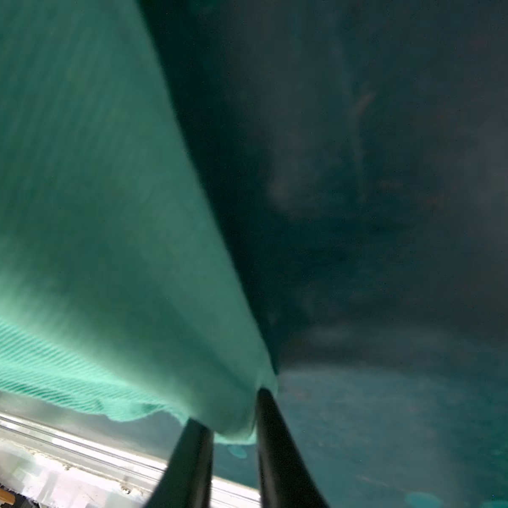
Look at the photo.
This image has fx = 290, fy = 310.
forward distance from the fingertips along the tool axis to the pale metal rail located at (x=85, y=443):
90 mm
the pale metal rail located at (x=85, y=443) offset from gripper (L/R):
left by 123 mm
